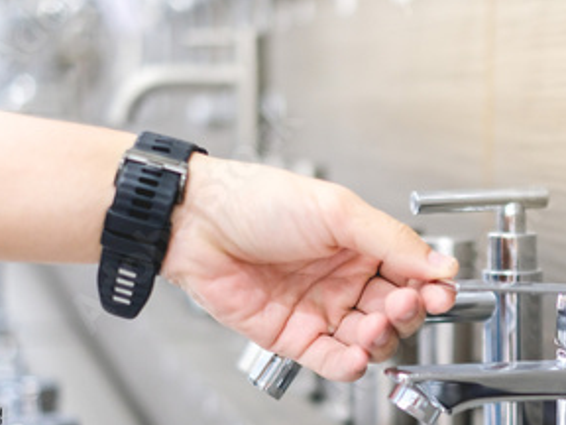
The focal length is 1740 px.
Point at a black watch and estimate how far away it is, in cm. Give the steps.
Position in the image: (140, 221)
Edge pixels: (114, 313), (164, 136)
Size in the image = √((164 − 114)² + (313 − 136)²) = 184 px
Physical size ≈ 8.7 cm
Distance from the camera = focal length × physical size / size in the image = 1740 × 8.7 / 184 = 82.3 cm
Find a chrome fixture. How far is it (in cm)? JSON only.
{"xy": [506, 345], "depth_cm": 91.3}
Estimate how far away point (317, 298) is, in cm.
87.1
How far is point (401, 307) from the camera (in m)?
0.798
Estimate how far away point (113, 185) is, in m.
0.824
